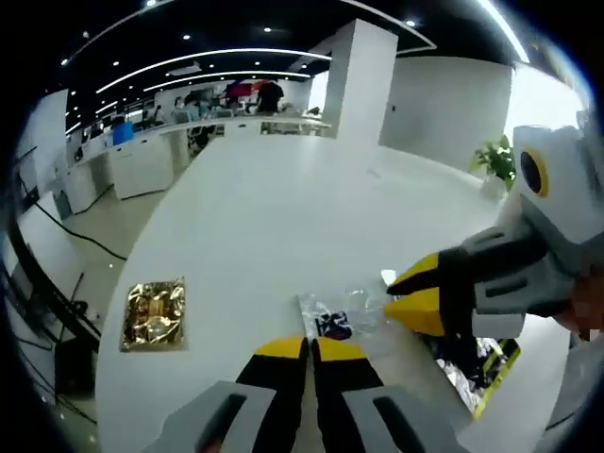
What distance is the spot at (x=284, y=142) from the camera at? Report lengths in centimeters.
65.9
Measure how much further back the spot at (x=369, y=85) is relative to the gold foil packet at (x=155, y=313). Report lengths in centimeters.
177.1
Give me the depth of the spot at (x=217, y=87). Report lengths in centimeters.
308.8
How far does the camera sit from the white table at (x=283, y=208)? Report lengths in centimeters.
26.1
which one closer to camera, the spot at (x=281, y=294) or the spot at (x=343, y=167)?
spot at (x=281, y=294)
What's the length of the vector from the spot at (x=403, y=122) to the spot at (x=284, y=142)? Report lengths in centimeters.
276.4
Is the spot at (x=403, y=122) located more distant from the camera compared to the spot at (x=365, y=296)?
Yes
